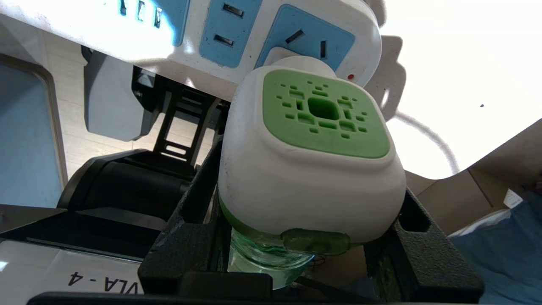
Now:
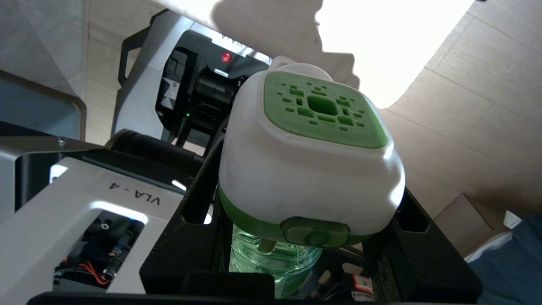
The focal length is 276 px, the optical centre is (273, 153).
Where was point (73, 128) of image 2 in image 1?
[41, 102]
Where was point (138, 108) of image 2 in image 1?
[112, 89]
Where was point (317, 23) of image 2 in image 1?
hidden
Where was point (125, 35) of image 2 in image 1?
out of view
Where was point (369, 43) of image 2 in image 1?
[431, 120]
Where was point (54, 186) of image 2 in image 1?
out of view
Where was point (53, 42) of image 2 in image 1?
out of view
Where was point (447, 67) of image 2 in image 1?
hidden
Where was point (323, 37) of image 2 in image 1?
hidden
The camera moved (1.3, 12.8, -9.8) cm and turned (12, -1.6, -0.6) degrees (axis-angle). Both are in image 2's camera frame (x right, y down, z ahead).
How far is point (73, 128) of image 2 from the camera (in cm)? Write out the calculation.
Match in image 1: (41, 102)
Lens distortion: small
Corrected for the turn = (41, 102) rotated by (-12, 1.6, 0.6) degrees = (58, 159)
Disparity in y = 159 − 128 = 31 px
Pixels from centre = 159 − 153 = 6 px
Depth = (focal length × move down − pixels from centre × move ahead) ÷ disparity = (276 × 12.8 − 6 × (-9.8)) ÷ 31 = (3532.8 − (-58.8)) ÷ 31 = 3591.6 ÷ 31 = 115.9 cm
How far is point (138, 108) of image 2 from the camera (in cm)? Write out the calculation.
Match in image 1: (112, 89)
Lens distortion: small
Corrected for the turn = (112, 89) rotated by (-12, 1.6, 0.6) degrees = (127, 147)
Disparity in y = 147 − 108 = 39 px
Pixels from centre = 147 − 153 = -6 px
Depth = (focal length × move down − pixels from centre × move ahead) ÷ disparity = (276 × 12.8 − (-6) × (-9.8)) ÷ 39 = (3532.8 − 58.8) ÷ 39 = 3474 ÷ 39 = 89.1 cm
